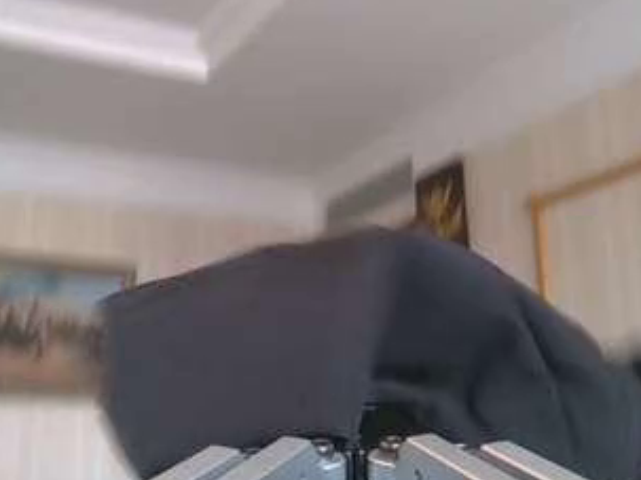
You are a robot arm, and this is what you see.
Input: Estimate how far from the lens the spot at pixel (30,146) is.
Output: 371.3 cm
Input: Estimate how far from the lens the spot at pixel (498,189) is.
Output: 313.9 cm
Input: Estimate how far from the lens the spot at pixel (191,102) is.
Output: 333.7 cm
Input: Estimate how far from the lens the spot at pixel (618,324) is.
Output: 257.7 cm
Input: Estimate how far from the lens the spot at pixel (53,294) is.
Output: 360.6 cm
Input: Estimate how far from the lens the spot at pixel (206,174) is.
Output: 411.8 cm
